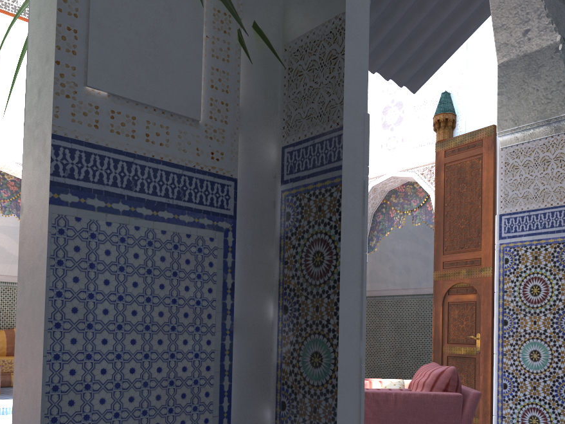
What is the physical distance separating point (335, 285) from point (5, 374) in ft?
21.6

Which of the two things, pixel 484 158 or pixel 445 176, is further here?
pixel 445 176

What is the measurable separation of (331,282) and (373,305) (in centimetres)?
729

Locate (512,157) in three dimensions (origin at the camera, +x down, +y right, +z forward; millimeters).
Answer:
(-193, 849, 2153)

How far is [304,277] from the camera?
1.31 meters

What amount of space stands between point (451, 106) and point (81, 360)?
4.62 meters

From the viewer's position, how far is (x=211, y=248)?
1.27 meters

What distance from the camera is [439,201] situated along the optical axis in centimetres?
498

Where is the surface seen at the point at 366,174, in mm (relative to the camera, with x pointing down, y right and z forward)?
(-76, 175, 1201)

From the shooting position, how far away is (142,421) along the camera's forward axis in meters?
1.09

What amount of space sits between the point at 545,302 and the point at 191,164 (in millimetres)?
1369

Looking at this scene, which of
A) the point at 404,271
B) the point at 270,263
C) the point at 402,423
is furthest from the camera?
the point at 404,271

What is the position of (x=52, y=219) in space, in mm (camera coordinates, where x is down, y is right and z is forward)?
(14, -422, 1045)

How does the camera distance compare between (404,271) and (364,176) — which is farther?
(404,271)

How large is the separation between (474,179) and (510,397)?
9.88ft

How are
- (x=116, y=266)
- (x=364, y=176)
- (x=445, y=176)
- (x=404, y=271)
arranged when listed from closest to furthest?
(x=116, y=266), (x=364, y=176), (x=445, y=176), (x=404, y=271)

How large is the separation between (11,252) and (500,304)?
700 centimetres

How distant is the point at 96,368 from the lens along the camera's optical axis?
41.2 inches

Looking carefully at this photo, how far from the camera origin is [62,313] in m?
1.02

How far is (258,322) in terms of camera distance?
4.39ft

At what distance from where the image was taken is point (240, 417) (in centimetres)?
126

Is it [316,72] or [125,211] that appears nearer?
[125,211]

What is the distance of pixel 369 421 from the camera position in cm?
287
